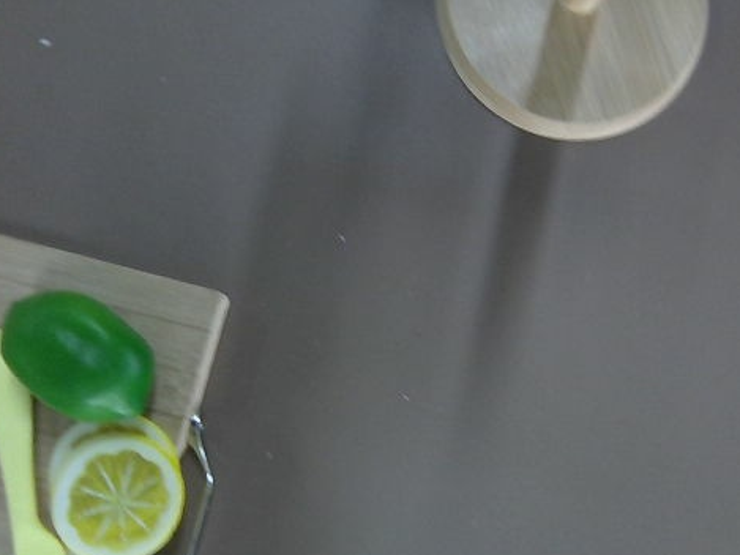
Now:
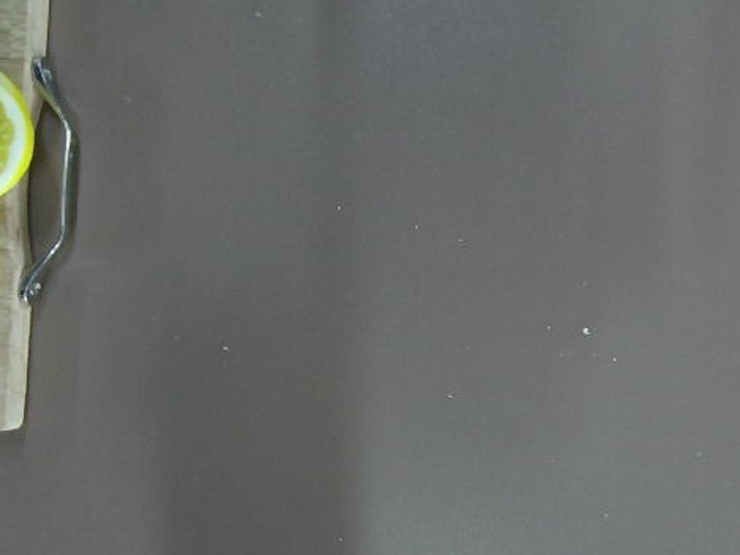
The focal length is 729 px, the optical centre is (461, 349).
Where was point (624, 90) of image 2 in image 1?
[712, 521]
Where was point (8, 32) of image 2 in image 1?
[175, 389]
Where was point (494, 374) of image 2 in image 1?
out of view
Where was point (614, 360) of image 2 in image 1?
out of view
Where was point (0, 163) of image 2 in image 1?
[147, 527]
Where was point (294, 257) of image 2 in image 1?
out of view
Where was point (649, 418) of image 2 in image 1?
out of view
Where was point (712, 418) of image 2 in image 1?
out of view
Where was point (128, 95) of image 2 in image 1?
[269, 451]
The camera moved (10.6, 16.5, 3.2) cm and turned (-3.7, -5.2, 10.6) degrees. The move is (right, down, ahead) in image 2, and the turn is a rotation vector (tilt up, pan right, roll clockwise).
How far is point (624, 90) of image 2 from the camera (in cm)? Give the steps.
Match in image 1: (712, 521)
Lens distortion: small
With the camera's turn undone = (712, 521) rotated by (3.7, 5.2, -10.6) degrees = (809, 421)
Disparity in y = 421 − 90 = 331 px
Pixels from centre = 421 − 349 = 72 px
Depth = (focal length × move down − pixels from centre × move ahead) / disparity = (729 × 16.5 − 72 × 3.2) / 331 = (12028.5 − 230.4) / 331 = 11798.1 / 331 = 35.6 cm
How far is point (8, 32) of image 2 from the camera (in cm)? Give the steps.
Match in image 1: (175, 389)
Lens distortion: small
With the camera's turn undone = (175, 389) rotated by (3.7, 5.2, -10.6) degrees = (257, 386)
Disparity in y = 386 − 32 = 354 px
Pixels from centre = 386 − 349 = 37 px
Depth = (focal length × move down − pixels from centre × move ahead) / disparity = (729 × 16.5 − 37 × 3.2) / 354 = (12028.5 − 118.4) / 354 = 11910.1 / 354 = 33.6 cm
